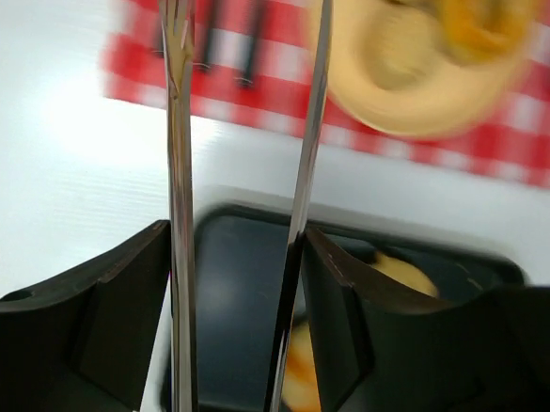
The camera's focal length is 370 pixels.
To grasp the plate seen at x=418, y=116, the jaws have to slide right.
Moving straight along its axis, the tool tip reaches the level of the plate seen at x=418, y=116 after 18 centimeters.
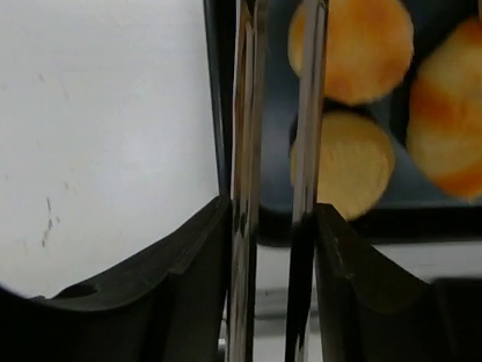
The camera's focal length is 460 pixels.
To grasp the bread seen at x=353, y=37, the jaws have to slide right.
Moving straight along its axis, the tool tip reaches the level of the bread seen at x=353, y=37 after 11 centimeters.
